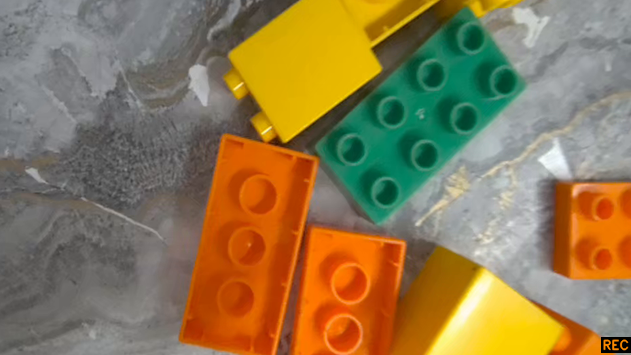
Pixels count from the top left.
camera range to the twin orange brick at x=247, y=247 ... 15.0 centimetres
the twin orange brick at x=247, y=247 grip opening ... 3.3 centimetres
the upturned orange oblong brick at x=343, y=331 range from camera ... 15.7 centimetres
